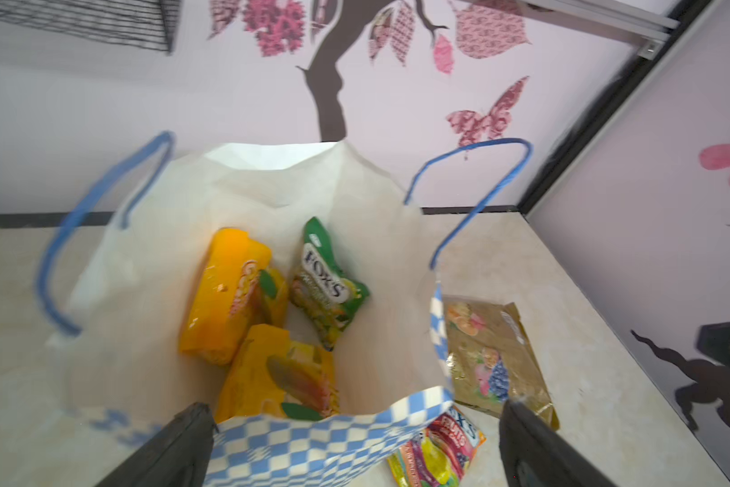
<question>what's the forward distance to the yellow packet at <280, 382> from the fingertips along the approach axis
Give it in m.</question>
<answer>0.177</answer>
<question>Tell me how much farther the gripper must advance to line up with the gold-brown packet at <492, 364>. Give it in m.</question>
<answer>0.249</answer>
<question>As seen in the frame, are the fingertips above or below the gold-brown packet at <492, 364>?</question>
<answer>below</answer>
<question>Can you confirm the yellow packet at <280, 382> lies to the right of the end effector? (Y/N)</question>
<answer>N</answer>
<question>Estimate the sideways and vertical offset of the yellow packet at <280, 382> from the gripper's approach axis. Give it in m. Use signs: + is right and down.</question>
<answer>(-0.078, 0.188)</answer>
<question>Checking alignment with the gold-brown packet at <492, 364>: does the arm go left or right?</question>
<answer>right</answer>
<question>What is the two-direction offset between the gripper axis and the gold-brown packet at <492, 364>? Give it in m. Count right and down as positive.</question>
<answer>(0.201, 0.240)</answer>
